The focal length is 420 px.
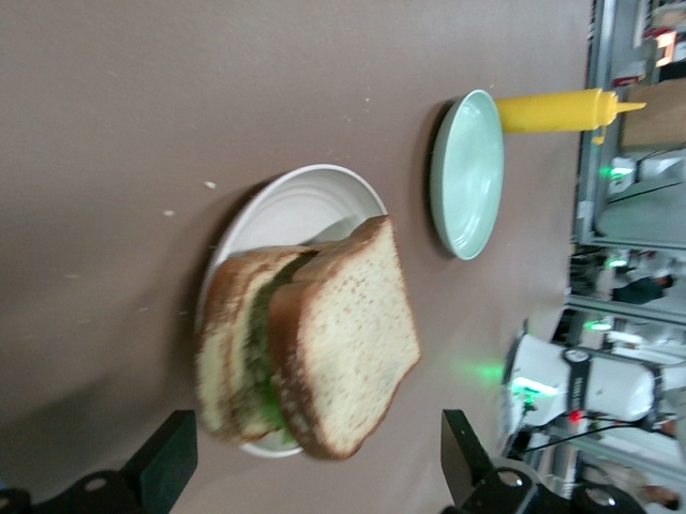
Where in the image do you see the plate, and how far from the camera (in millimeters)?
(291, 209), 275 millimeters

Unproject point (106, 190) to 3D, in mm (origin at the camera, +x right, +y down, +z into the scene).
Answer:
(-110, -33, 190)

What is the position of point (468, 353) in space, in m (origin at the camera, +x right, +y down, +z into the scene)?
(0.194, 0.146, 0.657)

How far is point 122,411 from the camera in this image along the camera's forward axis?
20.9cm

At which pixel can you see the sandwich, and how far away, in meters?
(354, 333), 0.234 meters

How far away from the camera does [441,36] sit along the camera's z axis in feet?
1.437

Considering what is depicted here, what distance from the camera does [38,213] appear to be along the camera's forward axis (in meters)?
0.169

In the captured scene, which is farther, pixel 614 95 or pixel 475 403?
pixel 475 403

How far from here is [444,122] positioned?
446 millimetres

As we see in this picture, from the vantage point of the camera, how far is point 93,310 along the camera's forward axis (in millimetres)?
192

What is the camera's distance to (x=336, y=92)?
0.312m

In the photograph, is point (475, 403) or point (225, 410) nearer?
point (225, 410)

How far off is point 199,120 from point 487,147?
1.410 feet

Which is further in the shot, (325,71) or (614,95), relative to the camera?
(614,95)

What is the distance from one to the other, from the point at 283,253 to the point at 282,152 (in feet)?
0.246

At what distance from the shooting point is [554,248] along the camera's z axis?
46.49 inches

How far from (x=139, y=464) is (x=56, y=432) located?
0.103 m

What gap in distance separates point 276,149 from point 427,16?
0.827 feet

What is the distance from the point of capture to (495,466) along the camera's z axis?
4.49 inches
